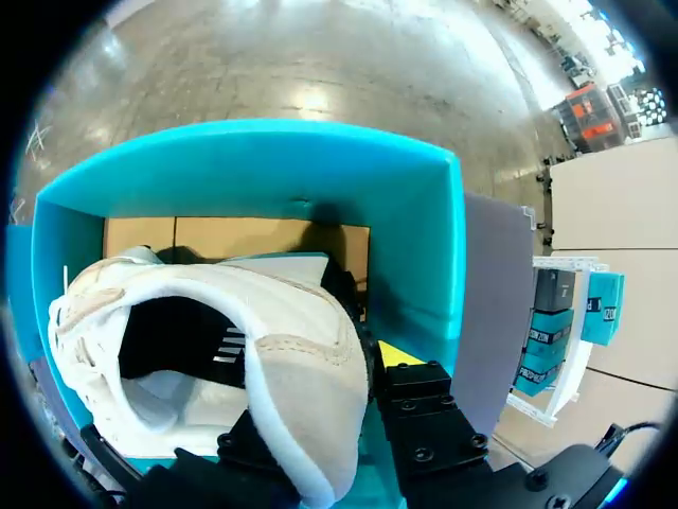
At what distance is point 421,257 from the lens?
127mm

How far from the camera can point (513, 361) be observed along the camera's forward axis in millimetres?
304

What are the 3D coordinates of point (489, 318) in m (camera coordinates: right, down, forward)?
(0.204, 0.087, 0.282)

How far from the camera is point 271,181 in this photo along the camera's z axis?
4.84 inches

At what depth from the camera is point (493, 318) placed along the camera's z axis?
11.16 inches

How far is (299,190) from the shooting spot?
0.138 m

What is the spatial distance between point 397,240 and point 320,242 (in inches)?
3.39

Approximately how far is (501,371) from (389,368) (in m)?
0.357

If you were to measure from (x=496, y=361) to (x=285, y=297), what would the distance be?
1.219ft

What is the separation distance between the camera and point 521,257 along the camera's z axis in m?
0.299

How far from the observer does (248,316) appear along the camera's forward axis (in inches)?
2.59

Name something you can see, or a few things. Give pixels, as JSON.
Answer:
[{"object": "shoe", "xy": [202, 339]}]

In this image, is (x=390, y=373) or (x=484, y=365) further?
(x=484, y=365)

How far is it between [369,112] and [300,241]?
1.173 metres

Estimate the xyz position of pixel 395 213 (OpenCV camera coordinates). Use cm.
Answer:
(3.1, -3.5, 16.0)

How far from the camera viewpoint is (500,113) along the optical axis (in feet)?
4.412

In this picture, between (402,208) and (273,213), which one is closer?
(402,208)

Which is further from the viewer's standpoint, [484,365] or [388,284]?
[484,365]
